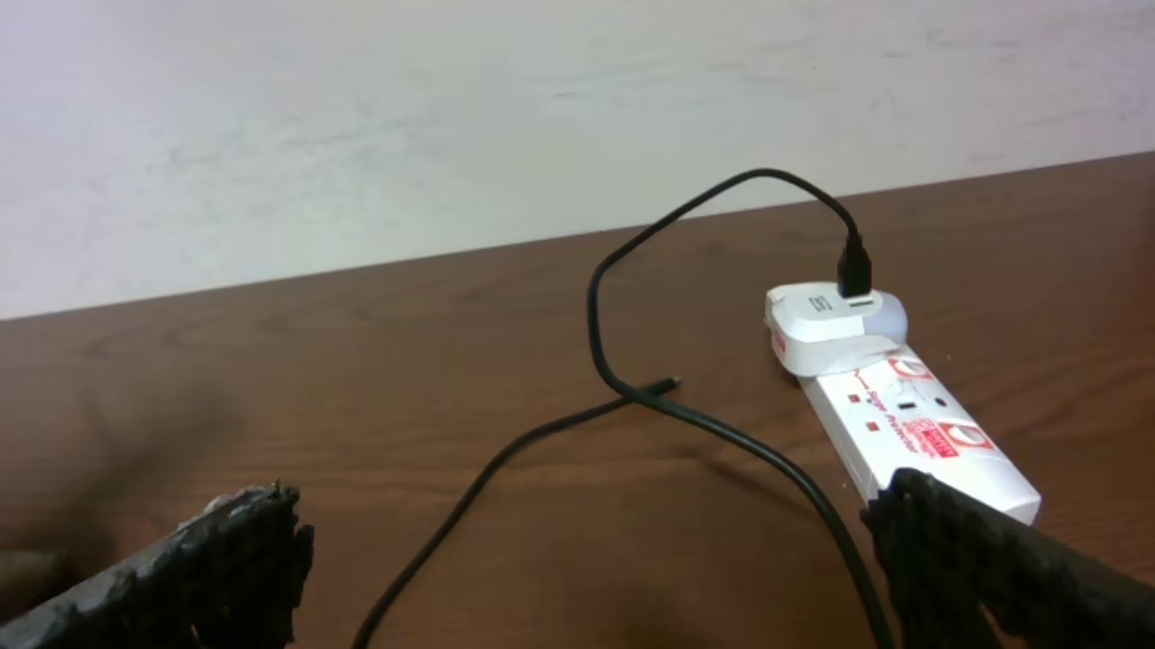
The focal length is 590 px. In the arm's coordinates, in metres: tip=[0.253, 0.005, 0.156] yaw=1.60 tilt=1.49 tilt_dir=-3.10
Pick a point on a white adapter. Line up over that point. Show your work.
White adapter: at (836, 332)
Going straight down, the gripper lands: below the picture
Error right in the picture ≈ 0.125 m
Error up in the picture ≈ 0.208 m
Picture right, in the arm's axes = (cos(yaw), sin(yaw)) = (cos(1.60), sin(1.60)) = (-0.029, 1.000)
Picture up, in the arm's axes = (-sin(yaw), cos(yaw)) = (-1.000, -0.029)
Move = error right * picture right + error up * picture up = 0.125 * (-0.029, 1.000) + 0.208 * (-1.000, -0.029) = (-0.212, 0.119) m
New position = tip + move = (0.253, 0.005) + (-0.212, 0.119) = (0.041, 0.124) m
Distance to move = sqrt((-0.212)^2 + 0.119^2) = 0.243 m
Lined up already (within 0.02 m)? 0.243 >= 0.02, so no
